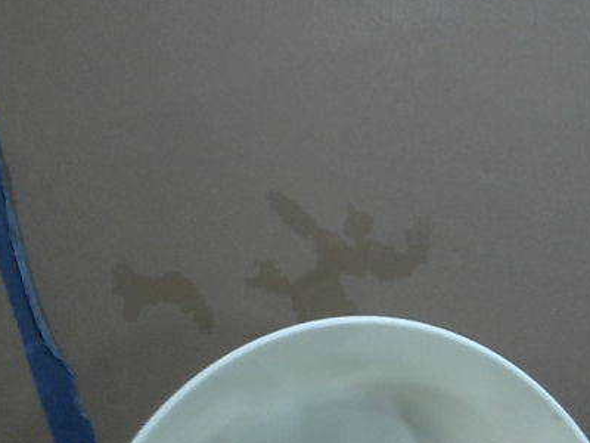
estimated depth of pixel (136, 330) (cm) = 19.8
range to pixel (219, 200) (cm) = 21.1
camera range to pixel (508, 18) (cm) = 24.2
camera-to-pixel (487, 52) distance (cm) = 23.6
lens-to-pixel (98, 363) distance (cm) = 19.4
pixel (250, 169) range from camera (cm) = 21.5
d(pixel (21, 56), pixel (487, 52)) (cm) = 15.2
pixel (21, 56) depth value (cm) = 21.9
